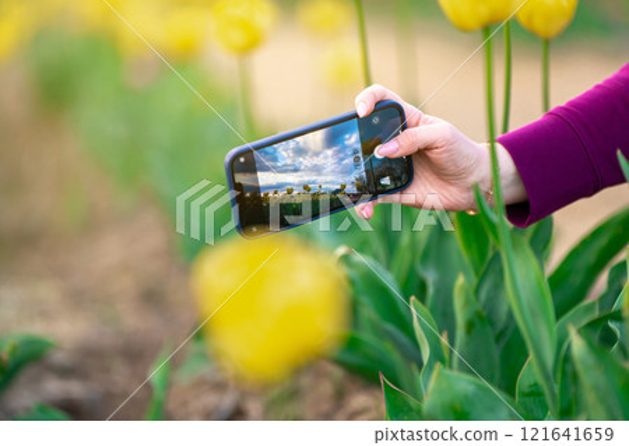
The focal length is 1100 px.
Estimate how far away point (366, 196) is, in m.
0.896
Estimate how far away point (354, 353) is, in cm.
101.8
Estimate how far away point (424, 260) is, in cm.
99.9
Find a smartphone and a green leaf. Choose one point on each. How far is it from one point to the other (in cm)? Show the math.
Smartphone: at (315, 171), depth ≈ 88.3 cm
Green leaf: at (533, 311), depth ≈ 79.4 cm
Difference in the image plane ≈ 18.8 cm
Depth difference = 88.3 - 79.4 = 8.9 cm
Straight-line distance = sqrt(difference in the image plane^2 + depth difference^2) = sqrt(18.8^2 + 8.9^2) = 20.8 cm
